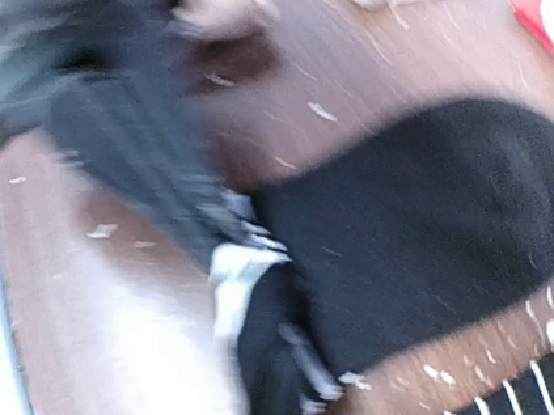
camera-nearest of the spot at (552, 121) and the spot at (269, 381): spot at (269, 381)
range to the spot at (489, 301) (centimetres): 13.8
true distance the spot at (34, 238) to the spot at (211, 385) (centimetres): 10.6
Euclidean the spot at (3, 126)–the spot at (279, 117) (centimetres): 11.3
